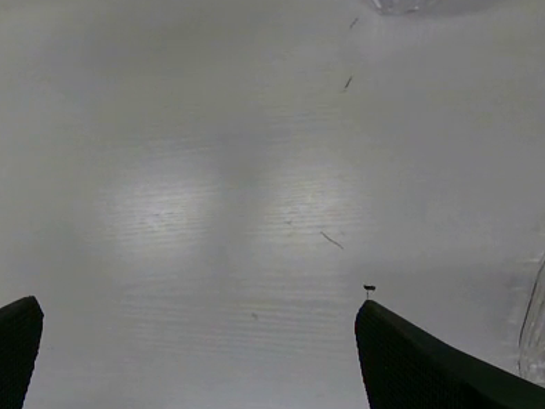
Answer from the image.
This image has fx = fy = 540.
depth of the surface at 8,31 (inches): 16.8
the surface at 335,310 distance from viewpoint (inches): 13.5
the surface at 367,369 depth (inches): 5.4
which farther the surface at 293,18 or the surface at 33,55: surface at 33,55
